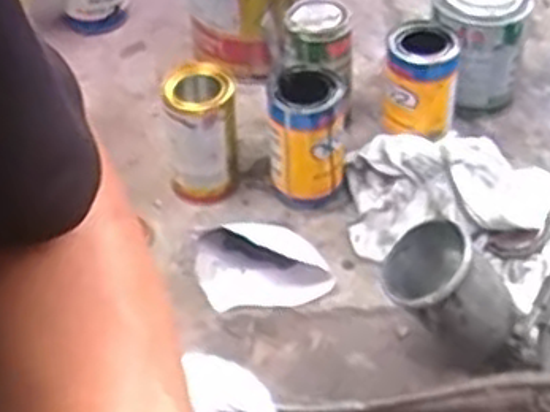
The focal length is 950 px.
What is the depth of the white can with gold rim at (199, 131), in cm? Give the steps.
Opposite edges: (197, 60), (201, 202)
Real size ≈ 14.2 cm
Size in pixels = √((201 − 197)² + (202 − 60)²) = 142 px
Depth = focal length × real size / size in pixels = 950 × 14.2 / 142 = 95.0 cm
